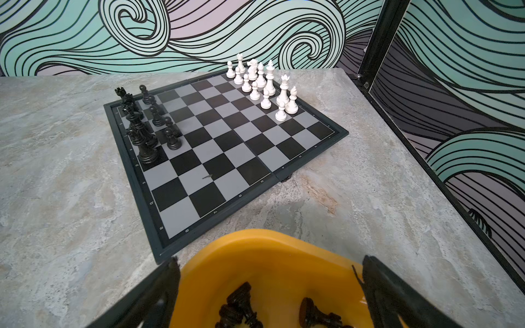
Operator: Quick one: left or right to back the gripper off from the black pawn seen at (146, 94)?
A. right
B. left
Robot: A
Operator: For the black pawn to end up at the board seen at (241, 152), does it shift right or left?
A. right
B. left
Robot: A
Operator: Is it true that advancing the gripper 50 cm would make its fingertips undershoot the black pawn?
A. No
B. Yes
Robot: A
